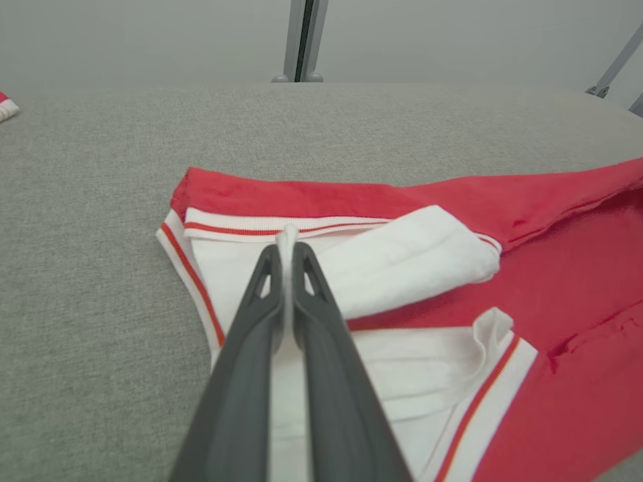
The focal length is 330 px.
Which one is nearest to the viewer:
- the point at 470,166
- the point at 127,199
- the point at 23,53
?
the point at 127,199

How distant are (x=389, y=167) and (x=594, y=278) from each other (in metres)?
0.16

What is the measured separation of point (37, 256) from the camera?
155mm

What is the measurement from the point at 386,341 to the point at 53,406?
0.466 feet

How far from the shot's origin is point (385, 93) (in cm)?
37.9

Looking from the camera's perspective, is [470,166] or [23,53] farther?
[23,53]

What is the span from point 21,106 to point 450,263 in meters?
0.37

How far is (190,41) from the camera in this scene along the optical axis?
55.8cm

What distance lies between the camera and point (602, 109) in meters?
0.48

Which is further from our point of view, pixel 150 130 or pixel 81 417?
pixel 150 130

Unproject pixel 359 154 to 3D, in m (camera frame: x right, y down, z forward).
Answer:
(0.031, -0.070, 0.266)

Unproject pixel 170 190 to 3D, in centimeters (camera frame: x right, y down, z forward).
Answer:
(-9.9, -3.4, 20.3)

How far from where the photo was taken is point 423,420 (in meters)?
0.13

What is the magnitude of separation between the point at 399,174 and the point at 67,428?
0.819 ft

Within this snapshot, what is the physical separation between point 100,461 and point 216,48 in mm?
657

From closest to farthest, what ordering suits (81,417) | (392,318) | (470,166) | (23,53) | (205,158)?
(81,417) < (392,318) < (205,158) < (470,166) < (23,53)

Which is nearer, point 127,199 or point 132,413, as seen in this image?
point 132,413

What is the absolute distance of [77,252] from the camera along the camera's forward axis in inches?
6.32

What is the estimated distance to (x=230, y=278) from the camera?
150mm

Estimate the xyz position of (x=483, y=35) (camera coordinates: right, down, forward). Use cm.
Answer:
(37.3, -47.6, 76.1)

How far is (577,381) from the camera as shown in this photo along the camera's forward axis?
6.22 inches

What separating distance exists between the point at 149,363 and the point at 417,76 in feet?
2.78

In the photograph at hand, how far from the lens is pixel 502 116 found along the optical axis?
37.6cm
